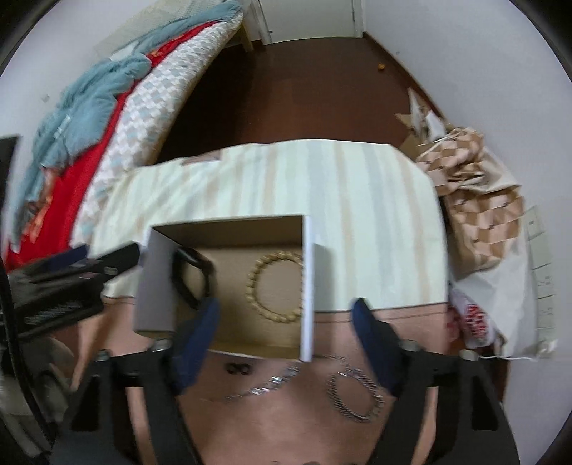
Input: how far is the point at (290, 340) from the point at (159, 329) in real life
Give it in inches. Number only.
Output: 6.0
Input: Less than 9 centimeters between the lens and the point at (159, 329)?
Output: no
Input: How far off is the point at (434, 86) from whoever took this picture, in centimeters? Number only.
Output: 69.6
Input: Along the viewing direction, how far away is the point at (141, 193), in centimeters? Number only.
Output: 33.6
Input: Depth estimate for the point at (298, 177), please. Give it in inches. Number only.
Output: 11.0
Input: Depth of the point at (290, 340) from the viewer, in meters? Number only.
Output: 0.216
